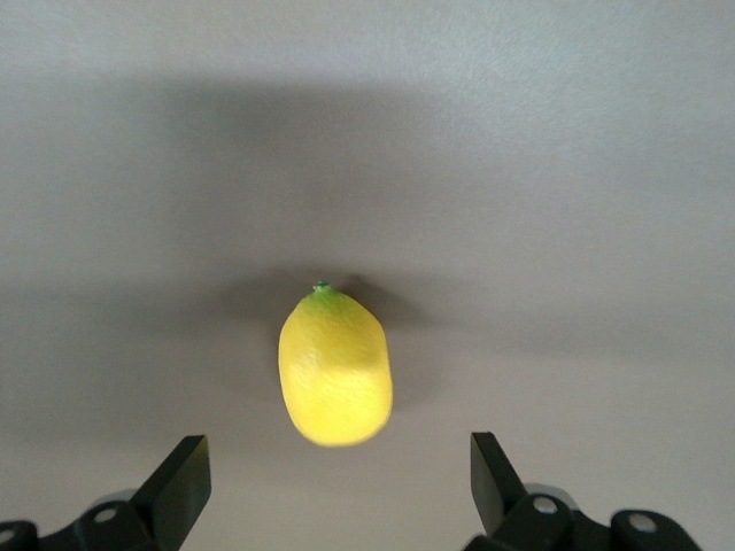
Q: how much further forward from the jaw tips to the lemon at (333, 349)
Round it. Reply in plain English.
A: The approach-axis offset between the TCP and the lemon at (333, 349) is 5 cm.
